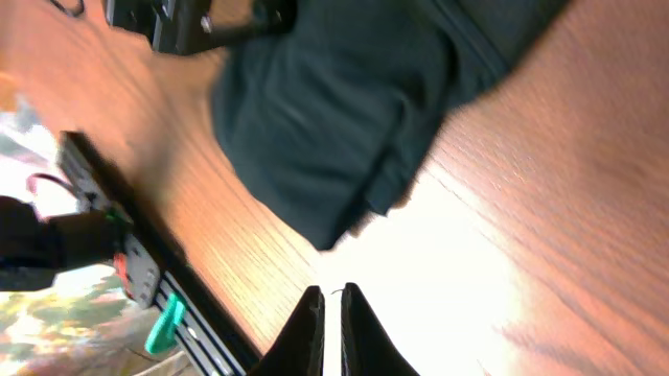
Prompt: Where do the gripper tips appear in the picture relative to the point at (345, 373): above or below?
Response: above

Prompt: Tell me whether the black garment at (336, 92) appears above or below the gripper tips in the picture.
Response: above

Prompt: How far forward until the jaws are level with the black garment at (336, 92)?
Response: approx. 16.8 cm

